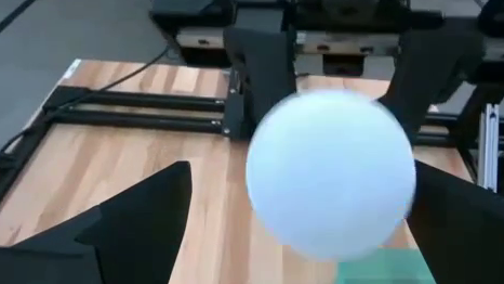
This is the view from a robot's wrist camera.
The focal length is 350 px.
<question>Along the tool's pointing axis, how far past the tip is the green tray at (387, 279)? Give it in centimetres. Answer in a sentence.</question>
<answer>The green tray at (387, 279) lies ahead of the gripper tips, along the gripper axis, by 25.3 cm.</answer>
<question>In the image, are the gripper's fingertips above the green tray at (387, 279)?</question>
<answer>Yes.</answer>
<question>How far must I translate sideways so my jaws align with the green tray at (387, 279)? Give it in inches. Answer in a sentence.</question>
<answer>The arm's lateral step to align the jaws with the green tray at (387, 279) is 6.1 in to the right.</answer>
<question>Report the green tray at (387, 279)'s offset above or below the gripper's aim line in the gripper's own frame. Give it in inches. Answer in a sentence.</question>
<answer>In the end effector's frame, the vertical correction needed to align with the green tray at (387, 279) is 11.7 in down.</answer>
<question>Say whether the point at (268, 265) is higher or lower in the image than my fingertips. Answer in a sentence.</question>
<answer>The point at (268, 265) is lower in the image.</answer>
